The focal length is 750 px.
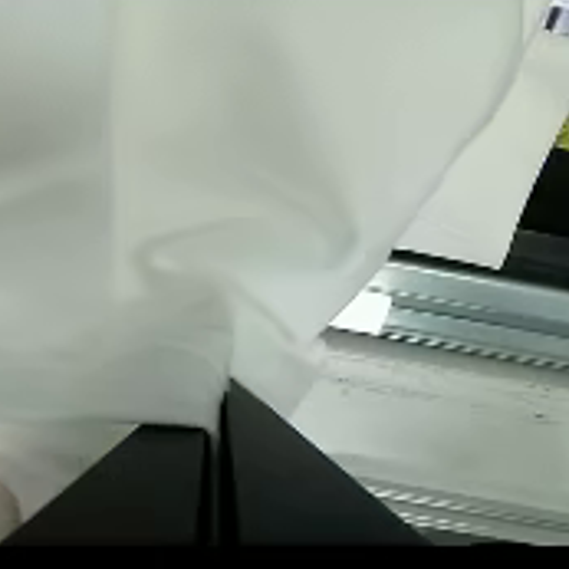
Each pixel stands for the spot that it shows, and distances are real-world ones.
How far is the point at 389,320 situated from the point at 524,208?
7.6 centimetres

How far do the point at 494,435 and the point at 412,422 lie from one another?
41 millimetres

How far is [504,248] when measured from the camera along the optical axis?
323 mm

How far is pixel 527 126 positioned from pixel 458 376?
12.8 centimetres

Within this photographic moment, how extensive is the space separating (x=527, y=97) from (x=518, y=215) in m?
0.048

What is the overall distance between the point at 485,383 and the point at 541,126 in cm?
13.1

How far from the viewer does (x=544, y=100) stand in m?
0.293

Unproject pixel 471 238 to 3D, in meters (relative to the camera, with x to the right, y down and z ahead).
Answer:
(0.077, -0.019, 0.321)

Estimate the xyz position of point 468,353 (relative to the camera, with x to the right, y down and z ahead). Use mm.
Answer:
(87, 33, 367)

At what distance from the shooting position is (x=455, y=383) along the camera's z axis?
374 mm

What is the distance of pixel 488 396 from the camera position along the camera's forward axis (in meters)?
0.377

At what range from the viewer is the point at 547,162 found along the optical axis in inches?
12.64

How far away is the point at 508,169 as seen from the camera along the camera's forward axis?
1.006 ft

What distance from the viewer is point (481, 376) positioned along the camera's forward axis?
37.2 cm

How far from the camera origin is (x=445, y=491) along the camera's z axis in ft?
1.312

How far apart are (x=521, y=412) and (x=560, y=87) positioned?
0.535 feet

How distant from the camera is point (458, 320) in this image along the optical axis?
1.179ft

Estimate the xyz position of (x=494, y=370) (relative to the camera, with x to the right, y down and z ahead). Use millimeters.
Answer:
(100, 41, 371)
